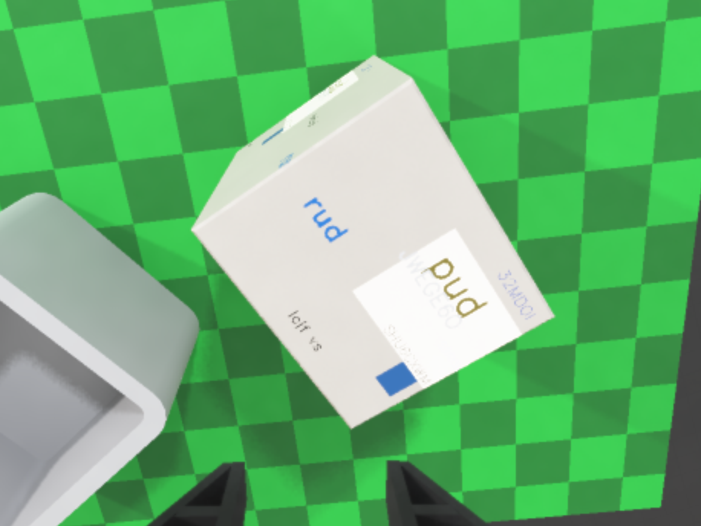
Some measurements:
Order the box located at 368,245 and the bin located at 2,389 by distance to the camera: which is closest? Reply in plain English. The box is closer to the camera.
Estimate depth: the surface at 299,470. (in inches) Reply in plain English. Depth: 11.6 inches.
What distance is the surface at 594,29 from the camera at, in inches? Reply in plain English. 8.9 inches from the camera.
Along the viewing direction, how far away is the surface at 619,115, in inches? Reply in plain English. Looks like 9.4 inches.
